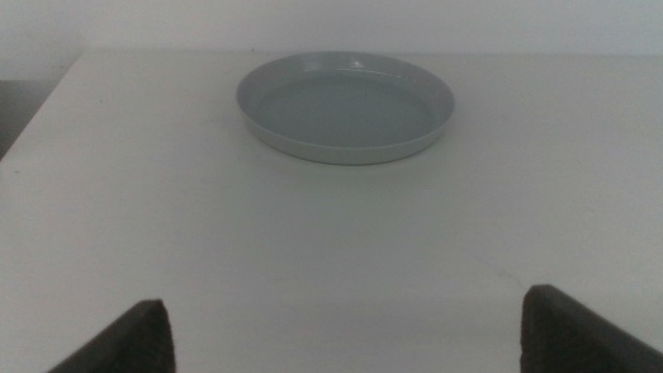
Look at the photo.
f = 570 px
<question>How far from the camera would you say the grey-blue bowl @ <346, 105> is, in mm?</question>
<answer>526</answer>
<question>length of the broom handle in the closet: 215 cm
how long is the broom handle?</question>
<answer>the broom handle is 215 cm long.</answer>
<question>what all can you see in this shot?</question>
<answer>there's a shallow round grey dish on a pale surface, with two dark gripper fingers at the bottom corners.</answer>
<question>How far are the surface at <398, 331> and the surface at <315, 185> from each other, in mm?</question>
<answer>145</answer>
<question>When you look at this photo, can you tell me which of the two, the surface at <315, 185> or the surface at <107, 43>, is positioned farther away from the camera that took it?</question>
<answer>surface at <107, 43></answer>
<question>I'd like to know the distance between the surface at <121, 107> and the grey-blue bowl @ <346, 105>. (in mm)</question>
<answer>201</answer>
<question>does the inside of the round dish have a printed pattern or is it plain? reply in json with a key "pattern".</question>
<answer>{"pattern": "plain"}</answer>
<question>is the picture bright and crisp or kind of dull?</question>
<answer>it's kind of dull and hazy, with soft, low-contrast light.</answer>
